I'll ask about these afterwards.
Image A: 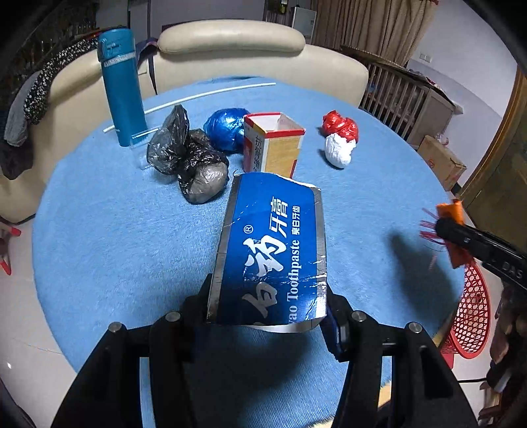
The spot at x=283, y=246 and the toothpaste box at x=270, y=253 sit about 0.7cm from each other.
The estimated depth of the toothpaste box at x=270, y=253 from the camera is 9.9cm.
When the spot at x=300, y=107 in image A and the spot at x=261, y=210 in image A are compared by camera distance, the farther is the spot at x=300, y=107 in image A.
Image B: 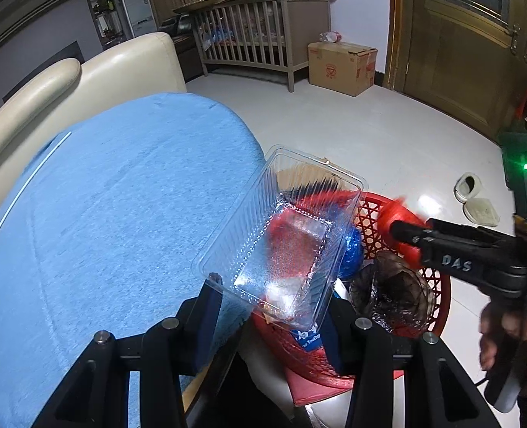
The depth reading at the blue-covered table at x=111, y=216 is 26.3cm.
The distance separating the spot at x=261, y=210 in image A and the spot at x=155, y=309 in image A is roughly 13.0cm.
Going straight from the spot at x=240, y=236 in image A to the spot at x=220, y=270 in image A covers 2.0cm.
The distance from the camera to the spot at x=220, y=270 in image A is 9.7cm.
